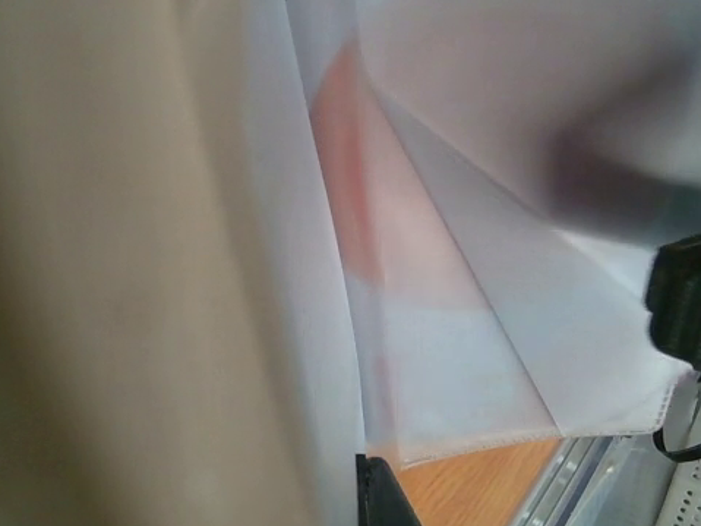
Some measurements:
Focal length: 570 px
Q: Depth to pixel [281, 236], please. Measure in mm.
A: Close to 86 millimeters.
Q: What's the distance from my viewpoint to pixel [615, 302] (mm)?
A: Roughly 97 millimeters.
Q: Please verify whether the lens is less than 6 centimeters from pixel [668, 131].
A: No.
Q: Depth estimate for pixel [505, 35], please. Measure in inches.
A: Pixel [505, 35] sits about 3.1 inches away.
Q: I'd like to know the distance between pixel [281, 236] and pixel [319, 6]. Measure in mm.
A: That's roughly 32 millimeters.
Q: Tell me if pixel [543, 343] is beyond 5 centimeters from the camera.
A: Yes.
